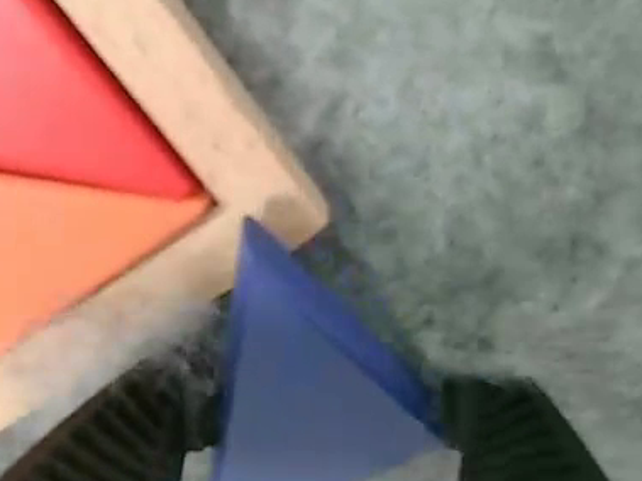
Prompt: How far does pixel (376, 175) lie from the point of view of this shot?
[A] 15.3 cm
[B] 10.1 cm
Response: B

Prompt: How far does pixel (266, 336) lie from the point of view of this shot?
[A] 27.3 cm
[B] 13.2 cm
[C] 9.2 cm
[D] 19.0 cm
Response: C

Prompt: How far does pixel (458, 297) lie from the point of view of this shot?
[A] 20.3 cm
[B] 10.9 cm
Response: B

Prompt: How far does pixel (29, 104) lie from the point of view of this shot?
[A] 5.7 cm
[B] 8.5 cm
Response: B

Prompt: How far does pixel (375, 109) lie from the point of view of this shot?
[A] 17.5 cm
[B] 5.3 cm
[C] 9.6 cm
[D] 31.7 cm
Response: C

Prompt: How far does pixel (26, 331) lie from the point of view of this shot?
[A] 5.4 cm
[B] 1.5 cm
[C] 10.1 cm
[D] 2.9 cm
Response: C

